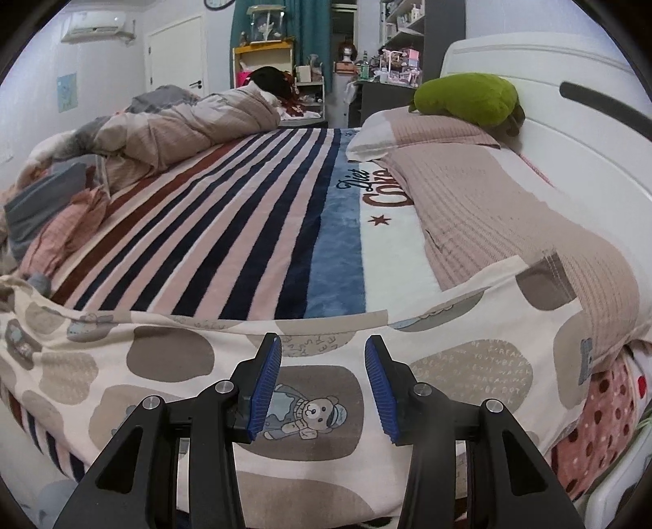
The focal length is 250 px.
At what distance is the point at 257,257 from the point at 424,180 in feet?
1.139

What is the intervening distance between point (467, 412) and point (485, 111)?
0.775 m

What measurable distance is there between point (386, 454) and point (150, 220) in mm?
570

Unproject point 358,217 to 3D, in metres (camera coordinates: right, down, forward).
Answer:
(0.068, -0.106, 0.433)

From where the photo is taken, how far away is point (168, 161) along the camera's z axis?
687 mm

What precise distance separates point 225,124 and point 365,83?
81.0 centimetres

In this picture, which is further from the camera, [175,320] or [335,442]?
[175,320]

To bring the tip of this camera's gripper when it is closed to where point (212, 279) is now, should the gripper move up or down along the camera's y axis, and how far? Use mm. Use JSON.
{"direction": "up", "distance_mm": 33}

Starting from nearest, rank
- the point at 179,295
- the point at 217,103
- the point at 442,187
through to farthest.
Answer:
the point at 179,295
the point at 442,187
the point at 217,103

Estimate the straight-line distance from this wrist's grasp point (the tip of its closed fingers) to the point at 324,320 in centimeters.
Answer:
12.9

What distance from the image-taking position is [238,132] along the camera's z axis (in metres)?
0.910

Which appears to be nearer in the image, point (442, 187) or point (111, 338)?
point (111, 338)

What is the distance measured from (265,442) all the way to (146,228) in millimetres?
469

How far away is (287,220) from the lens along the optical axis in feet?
1.386

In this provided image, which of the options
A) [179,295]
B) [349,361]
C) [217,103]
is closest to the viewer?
[349,361]

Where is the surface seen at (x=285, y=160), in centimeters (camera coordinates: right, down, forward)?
(-10.6, -35.4, 70.2)

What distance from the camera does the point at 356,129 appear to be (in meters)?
1.082

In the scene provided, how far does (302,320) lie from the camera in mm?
260

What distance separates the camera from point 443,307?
7.68 inches

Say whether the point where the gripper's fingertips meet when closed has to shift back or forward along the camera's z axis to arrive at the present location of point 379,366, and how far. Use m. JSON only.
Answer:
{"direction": "back", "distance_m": 0.038}

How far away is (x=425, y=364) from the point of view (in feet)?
0.537

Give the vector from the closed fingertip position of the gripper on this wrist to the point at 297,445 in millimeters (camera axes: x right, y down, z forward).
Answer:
(-17, 84, 21)

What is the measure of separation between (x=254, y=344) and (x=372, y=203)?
0.360 meters

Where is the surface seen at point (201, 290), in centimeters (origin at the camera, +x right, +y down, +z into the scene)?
(-15.0, 1.8, 29.3)

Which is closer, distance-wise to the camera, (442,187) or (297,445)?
(297,445)

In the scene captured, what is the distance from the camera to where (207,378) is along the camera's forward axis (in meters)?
0.193

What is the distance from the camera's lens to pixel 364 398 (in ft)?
0.597
